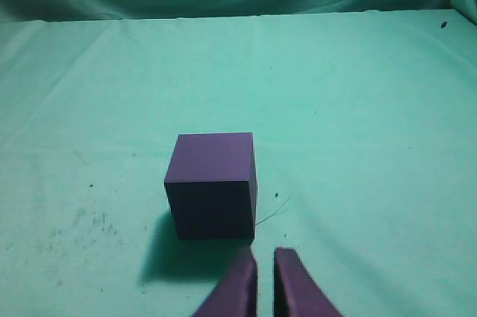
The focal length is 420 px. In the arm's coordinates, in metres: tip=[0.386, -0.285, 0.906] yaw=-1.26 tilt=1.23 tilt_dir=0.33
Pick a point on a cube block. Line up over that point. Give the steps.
Cube block: at (212, 184)
Spot straight below the gripper: below the picture
Gap right in the picture ~ -0.034 m
Gap up in the picture ~ 0.111 m
Picture right, in the arm's axes = (cos(yaw), sin(yaw)) = (cos(-1.26), sin(-1.26)) = (0.306, -0.952)
Picture up, in the arm's axes = (-sin(yaw), cos(yaw)) = (0.952, 0.306)
Move = gap right * picture right + gap up * picture up = -0.034 * (0.306, -0.952) + 0.111 * (0.952, 0.306) = (0.095, 0.066) m
New position = tip + move = (0.386, -0.285) + (0.095, 0.066) = (0.481, -0.219) m
Length of the move = sqrt(0.095**2 + 0.066**2) = 0.116 m
Lined up to begin with (within 0.02 m)? 0.116 >= 0.02, so no
